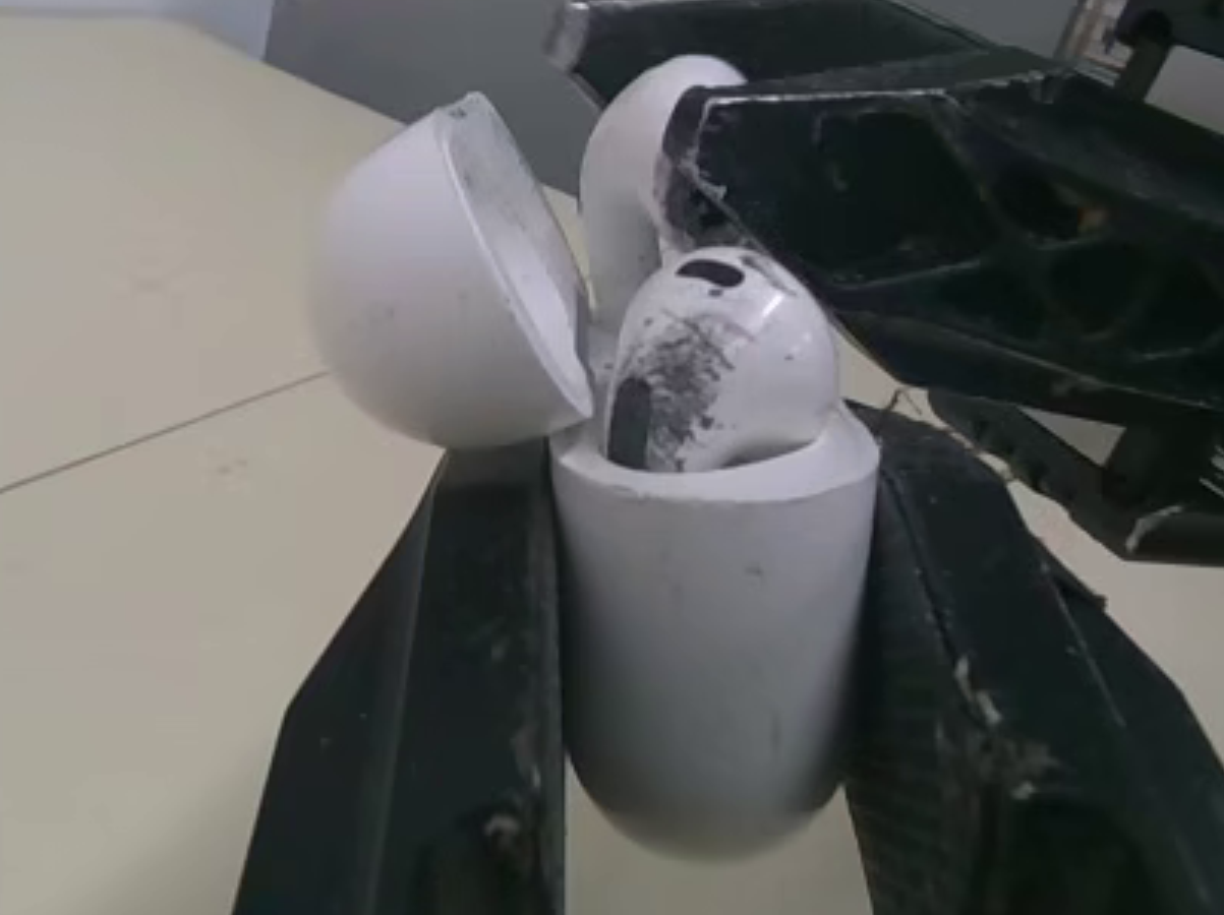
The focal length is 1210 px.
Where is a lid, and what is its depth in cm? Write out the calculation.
Pixel: (441, 269)
Opposite edges: (371, 153), (516, 442)
Size in pixels = sqrt((516 - 371)^2 + (442 - 153)^2) = 323 px
Real size: about 2.0 cm
Distance = focal length * real size / size in pixels = 1210 * 2.0 / 323 = 7.5 cm
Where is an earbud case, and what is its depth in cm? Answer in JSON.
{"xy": [712, 638], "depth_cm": 6.9}
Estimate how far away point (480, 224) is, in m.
0.07
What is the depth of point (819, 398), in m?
0.07
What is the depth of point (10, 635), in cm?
25.3
